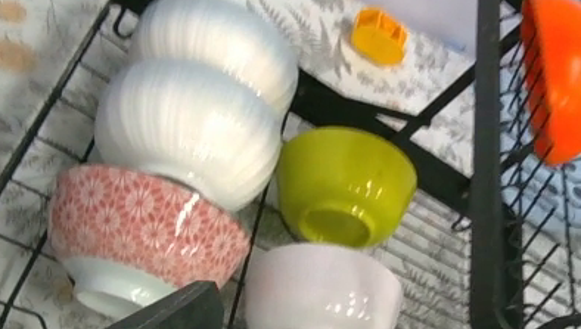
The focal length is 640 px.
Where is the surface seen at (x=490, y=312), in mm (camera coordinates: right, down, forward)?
(84, 62, 255)

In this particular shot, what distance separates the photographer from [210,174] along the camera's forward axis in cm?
40.0

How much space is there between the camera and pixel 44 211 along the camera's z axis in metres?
0.45

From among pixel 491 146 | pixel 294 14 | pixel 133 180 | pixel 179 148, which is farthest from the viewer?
pixel 294 14

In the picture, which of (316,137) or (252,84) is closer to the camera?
(252,84)

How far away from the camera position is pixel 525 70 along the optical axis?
0.36 metres

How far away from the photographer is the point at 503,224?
0.29 metres

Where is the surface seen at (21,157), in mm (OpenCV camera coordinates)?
(-158, -3, 420)

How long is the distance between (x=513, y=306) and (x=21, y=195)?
324 millimetres

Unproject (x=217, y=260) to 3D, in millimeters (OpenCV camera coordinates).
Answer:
(-39, 55, 370)

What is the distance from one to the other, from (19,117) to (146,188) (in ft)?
0.54

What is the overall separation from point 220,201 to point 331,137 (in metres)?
0.10

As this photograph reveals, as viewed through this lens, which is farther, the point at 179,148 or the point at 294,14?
the point at 294,14

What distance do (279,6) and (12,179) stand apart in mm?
338

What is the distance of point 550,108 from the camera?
0.34 m

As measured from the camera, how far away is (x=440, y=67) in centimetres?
79.1

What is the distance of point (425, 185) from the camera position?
0.60 meters

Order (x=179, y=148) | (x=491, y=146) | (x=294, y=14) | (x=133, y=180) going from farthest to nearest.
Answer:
(x=294, y=14) → (x=179, y=148) → (x=133, y=180) → (x=491, y=146)

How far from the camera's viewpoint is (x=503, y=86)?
370mm

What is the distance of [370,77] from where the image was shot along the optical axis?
27.60 inches

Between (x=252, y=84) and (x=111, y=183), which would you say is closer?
(x=111, y=183)

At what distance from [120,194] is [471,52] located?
61.8cm

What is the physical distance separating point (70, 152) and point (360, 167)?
0.649 ft
